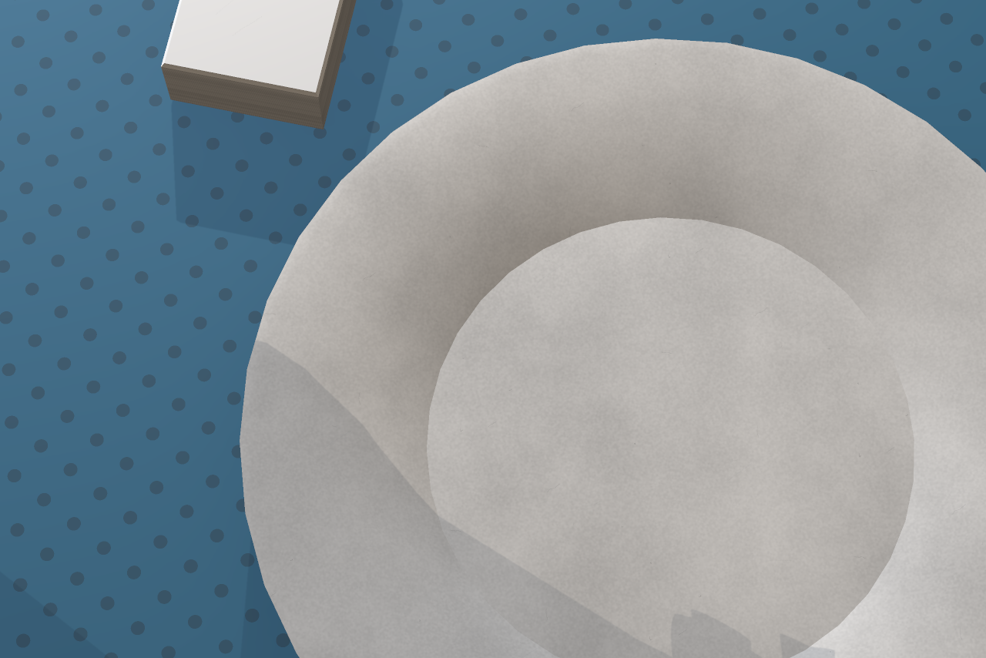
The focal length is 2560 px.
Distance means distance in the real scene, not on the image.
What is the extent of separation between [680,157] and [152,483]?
15.7 centimetres

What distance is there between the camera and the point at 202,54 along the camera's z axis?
0.651 metres

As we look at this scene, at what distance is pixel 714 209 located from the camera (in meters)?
0.655

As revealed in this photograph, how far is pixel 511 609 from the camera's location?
62.2cm

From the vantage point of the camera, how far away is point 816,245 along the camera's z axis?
65.1cm

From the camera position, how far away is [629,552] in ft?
2.055

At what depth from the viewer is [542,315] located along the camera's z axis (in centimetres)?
64.7

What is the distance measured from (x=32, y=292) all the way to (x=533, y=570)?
14.7cm

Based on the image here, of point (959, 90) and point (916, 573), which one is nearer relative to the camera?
point (916, 573)

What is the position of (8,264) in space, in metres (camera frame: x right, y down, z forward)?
(-0.124, -0.016, 0.656)

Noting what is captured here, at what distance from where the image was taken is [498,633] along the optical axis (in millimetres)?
618

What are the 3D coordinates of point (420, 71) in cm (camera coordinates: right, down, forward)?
(-1.9, -6.8, 67.3)

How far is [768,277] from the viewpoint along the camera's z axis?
0.650 m

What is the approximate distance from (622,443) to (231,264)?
11.1cm

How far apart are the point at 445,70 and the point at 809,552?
15.9cm

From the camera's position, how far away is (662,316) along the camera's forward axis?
64.6cm

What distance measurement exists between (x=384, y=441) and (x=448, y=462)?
17mm

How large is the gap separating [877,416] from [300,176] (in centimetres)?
16.0

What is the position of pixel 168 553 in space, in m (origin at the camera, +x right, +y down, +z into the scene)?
(-0.080, 0.055, 0.631)
